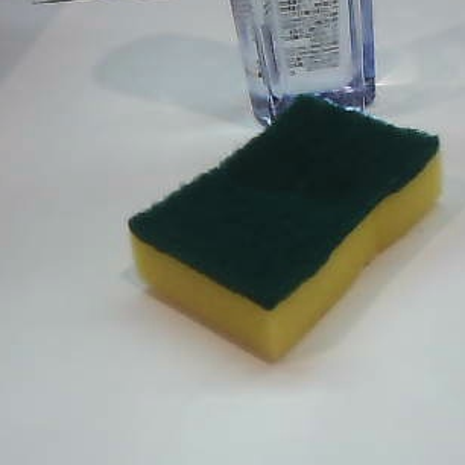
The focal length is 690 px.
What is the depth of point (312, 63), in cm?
30.4
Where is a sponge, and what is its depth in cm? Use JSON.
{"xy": [289, 231], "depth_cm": 23.9}
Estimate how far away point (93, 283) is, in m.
0.27
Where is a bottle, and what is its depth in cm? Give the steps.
Location: (298, 18)
Edge pixels: (235, 22), (371, 14)
Size in the image = sqrt((371 - 235)^2 + (22 - 14)^2) = 136 px
Actual size: about 6.0 cm
Depth = focal length * actual size / size in the image = 690 * 6.0 / 136 = 30.4 cm
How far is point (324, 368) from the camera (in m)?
0.23
